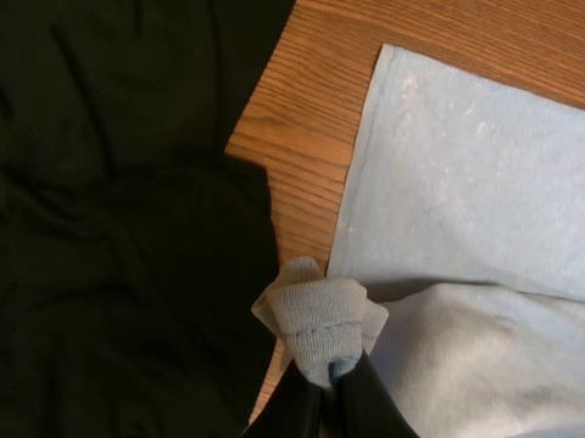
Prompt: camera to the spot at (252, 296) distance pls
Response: 11in

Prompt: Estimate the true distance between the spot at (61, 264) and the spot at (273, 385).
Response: 6in

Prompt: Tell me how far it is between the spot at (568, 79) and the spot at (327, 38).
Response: 7in

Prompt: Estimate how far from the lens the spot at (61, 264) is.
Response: 11in

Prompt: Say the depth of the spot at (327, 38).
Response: 11in

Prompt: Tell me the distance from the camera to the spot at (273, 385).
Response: 11in

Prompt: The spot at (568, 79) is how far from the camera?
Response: 11in

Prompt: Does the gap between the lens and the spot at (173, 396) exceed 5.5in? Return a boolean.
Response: True

